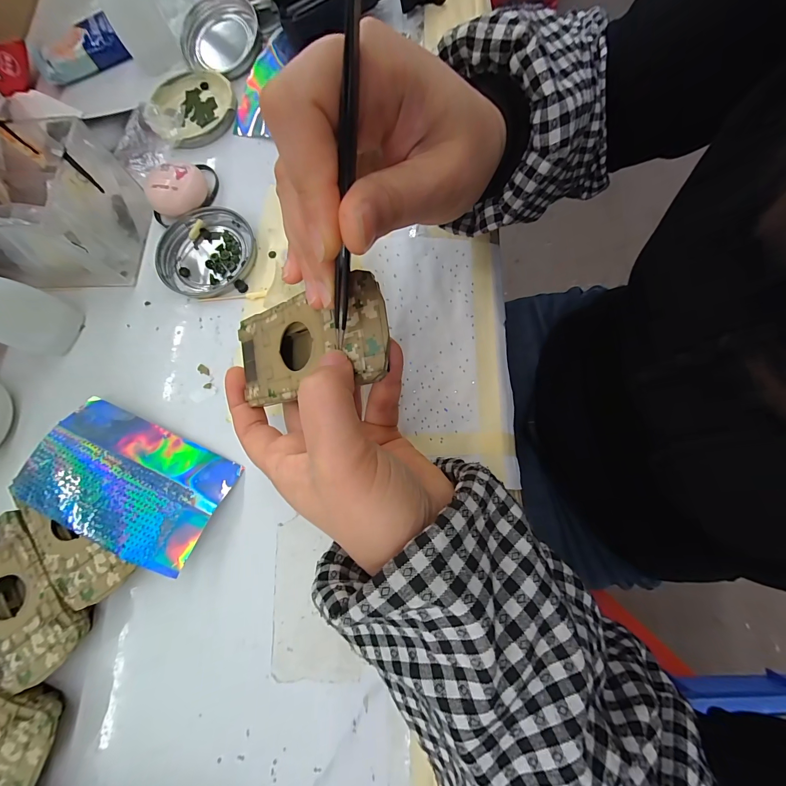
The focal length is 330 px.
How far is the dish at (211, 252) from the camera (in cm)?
27.1
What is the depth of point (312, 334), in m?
0.157
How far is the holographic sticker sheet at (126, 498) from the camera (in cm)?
22.2
